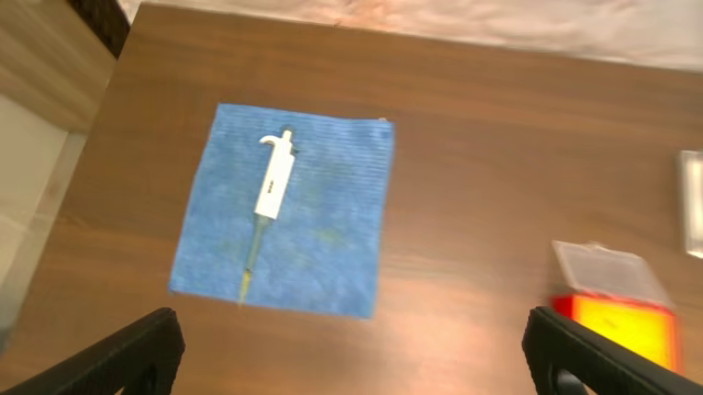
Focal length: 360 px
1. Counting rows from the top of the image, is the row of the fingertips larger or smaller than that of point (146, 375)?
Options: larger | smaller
smaller
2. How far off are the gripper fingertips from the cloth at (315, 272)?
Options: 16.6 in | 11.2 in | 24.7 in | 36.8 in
16.6 in
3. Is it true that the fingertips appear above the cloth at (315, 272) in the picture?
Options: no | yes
no
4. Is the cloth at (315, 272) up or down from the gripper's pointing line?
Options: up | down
down
